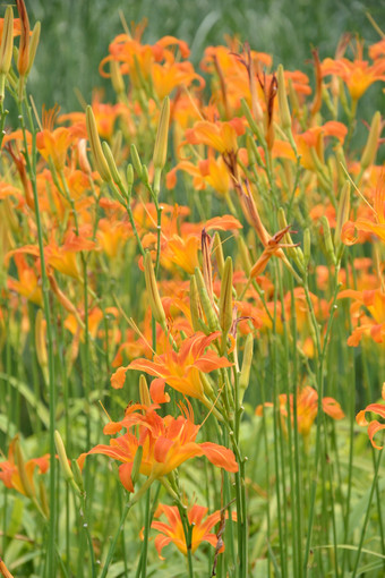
what's the gap in depth from the orange daylily flower at 159,444 to pixel 214,139
Use a full sentence.
From the camera, pixel 214,139 is more distant than the orange daylily flower at 159,444 by 34 cm.
How far into the scene is the unopened bud at 96,146, counting from the camera? Use a full sentence.
Relative to the camera, the unopened bud at 96,146 sits at a depth of 106 cm.
What's the length of the vector from the unopened bud at 96,146 to the orange daylily flower at 159,444? Use a full sentence.
distance from the unopened bud at 96,146 to the orange daylily flower at 159,444 is roughly 31 cm
What's farther from the viewpoint: pixel 75,135 or pixel 194,351? Use a full sentence.
Of pixel 75,135 and pixel 194,351, the one with the larger depth is pixel 75,135.
Not the pixel distance, the real one: how far is pixel 194,351 from pixel 222,180? Use a full sentence.
The estimated distance from pixel 222,180 to pixel 194,351 is 44 cm.
How distant is pixel 75,135 from pixel 214,139? Use a full sentence.
Going straight from pixel 214,139 to pixel 75,135 covers 16 cm.
is the camera less than 200 cm away from pixel 222,180
(yes/no)
yes
